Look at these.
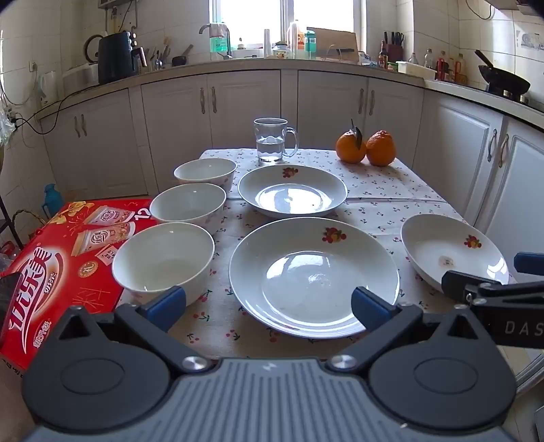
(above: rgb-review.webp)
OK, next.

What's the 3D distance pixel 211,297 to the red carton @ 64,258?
12.2 in.

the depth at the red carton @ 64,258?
13.3 in.

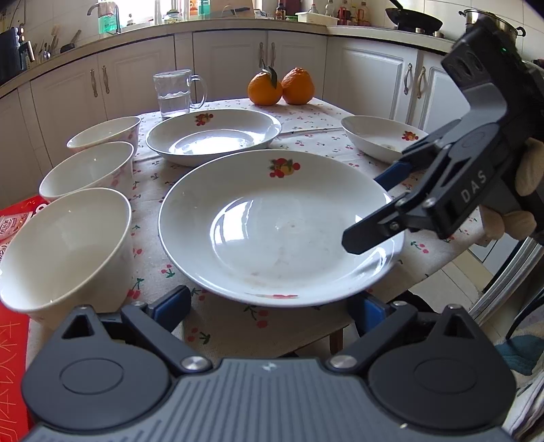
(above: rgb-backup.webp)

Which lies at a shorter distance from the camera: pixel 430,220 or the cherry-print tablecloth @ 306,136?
Pixel 430,220.

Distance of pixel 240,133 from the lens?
14.4 in.

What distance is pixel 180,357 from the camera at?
2.5 in.

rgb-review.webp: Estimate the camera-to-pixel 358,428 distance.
1.5 in.

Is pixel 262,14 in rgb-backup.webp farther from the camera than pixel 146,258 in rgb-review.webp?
Yes.

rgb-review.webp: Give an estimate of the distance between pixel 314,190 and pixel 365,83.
41.2 in.

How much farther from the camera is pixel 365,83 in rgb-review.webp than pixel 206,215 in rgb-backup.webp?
35.7 in.

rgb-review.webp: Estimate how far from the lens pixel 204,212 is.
14.9 in.

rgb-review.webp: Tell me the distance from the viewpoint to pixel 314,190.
18.1 in.

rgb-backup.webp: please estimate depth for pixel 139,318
3.1 in.

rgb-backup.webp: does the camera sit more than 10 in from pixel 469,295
Yes.

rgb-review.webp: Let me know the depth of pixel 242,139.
51.0 in.

